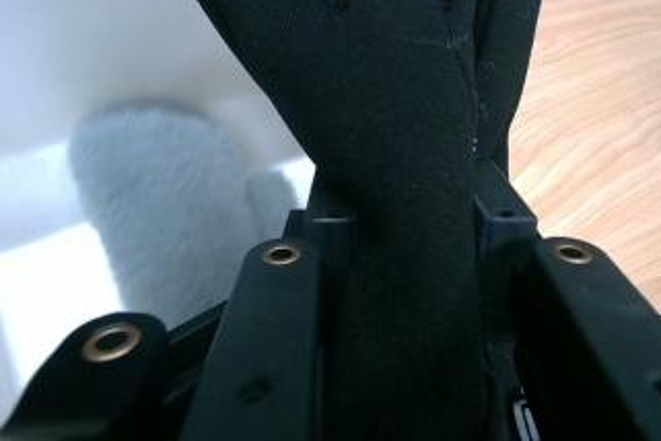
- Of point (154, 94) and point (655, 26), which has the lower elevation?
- point (655, 26)
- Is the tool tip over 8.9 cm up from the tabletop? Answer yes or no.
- yes
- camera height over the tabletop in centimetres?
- 27.8 cm
